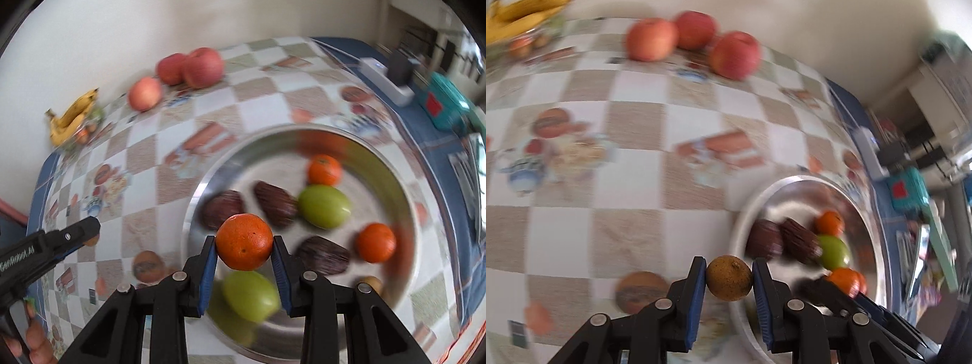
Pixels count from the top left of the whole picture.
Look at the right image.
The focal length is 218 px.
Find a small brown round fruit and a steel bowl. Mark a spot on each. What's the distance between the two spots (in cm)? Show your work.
Small brown round fruit: at (729, 278), depth ~ 10.6 cm
Steel bowl: at (758, 201), depth ~ 20.1 cm
Difference across the image ~ 5.0 cm
Depth difference = 20.1 - 10.6 = 9.5 cm
Straight-line distance = sqrt(difference across the image**2 + depth difference**2) = sqrt(5.0**2 + 9.5**2) = 10.7 cm
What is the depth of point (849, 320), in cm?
6.5
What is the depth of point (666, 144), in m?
0.21
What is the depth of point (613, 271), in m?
0.16
